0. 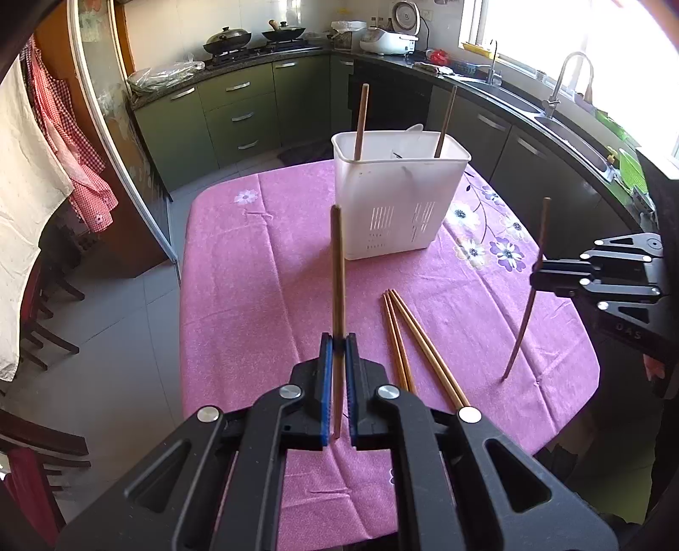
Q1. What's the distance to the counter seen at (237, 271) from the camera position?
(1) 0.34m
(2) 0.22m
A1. (1) 0.34m

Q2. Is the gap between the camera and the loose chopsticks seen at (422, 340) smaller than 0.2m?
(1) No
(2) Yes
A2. (1) No

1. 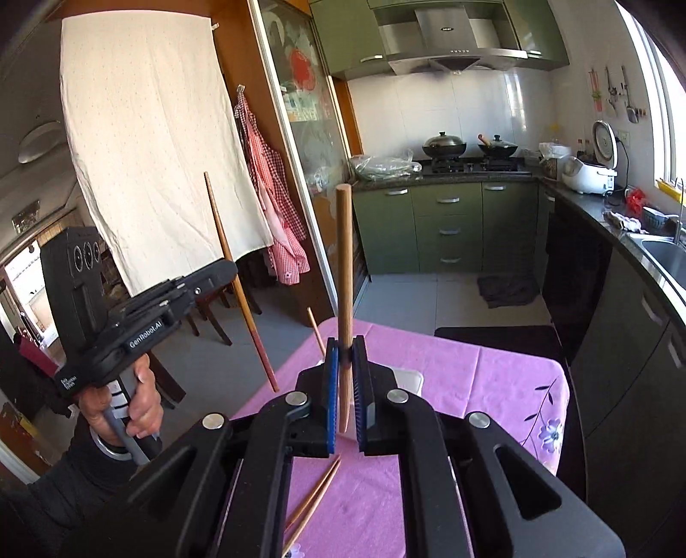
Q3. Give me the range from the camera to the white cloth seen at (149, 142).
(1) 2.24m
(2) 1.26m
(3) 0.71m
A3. (3) 0.71m

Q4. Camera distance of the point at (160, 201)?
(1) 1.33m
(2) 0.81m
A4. (2) 0.81m

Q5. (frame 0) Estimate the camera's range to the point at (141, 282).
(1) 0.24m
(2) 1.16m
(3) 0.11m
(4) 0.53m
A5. (2) 1.16m

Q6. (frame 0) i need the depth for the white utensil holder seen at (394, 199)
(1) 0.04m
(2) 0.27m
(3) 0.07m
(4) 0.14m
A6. (2) 0.27m

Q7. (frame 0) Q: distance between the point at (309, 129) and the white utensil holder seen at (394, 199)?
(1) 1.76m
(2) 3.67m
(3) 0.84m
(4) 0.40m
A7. (1) 1.76m

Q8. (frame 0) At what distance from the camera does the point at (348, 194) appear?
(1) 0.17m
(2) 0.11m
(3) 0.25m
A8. (3) 0.25m

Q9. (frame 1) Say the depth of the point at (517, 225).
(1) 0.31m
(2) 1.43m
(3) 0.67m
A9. (2) 1.43m

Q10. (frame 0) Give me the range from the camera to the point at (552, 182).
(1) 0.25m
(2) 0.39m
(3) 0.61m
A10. (3) 0.61m

